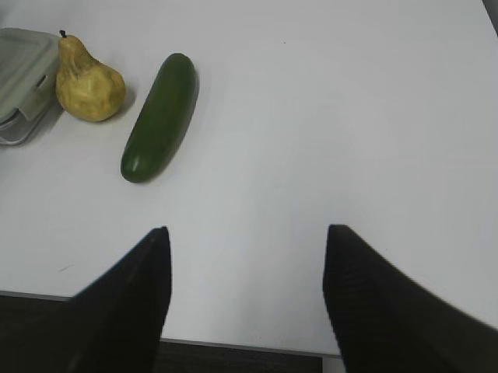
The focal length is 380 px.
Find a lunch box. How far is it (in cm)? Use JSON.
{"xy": [23, 70], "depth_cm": 41.2}
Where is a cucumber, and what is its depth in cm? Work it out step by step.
Pixel: (161, 116)
Opposite edges: (141, 111), (186, 131)
Size in pixels = sqrt((186 - 141)**2 + (131 - 111)**2) = 49 px
Real size ~ 5.5 cm
Depth = focal length * real size / size in pixels = 380 * 5.5 / 49 = 42.7 cm
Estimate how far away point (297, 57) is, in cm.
52.4
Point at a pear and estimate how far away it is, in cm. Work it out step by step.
Pixel: (88, 81)
Opposite edges: (61, 105), (98, 61)
Size in pixels = sqrt((98 - 61)**2 + (105 - 61)**2) = 57 px
Real size ~ 6.4 cm
Depth = focal length * real size / size in pixels = 380 * 6.4 / 57 = 42.7 cm
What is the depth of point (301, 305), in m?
0.339
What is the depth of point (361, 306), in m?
0.090
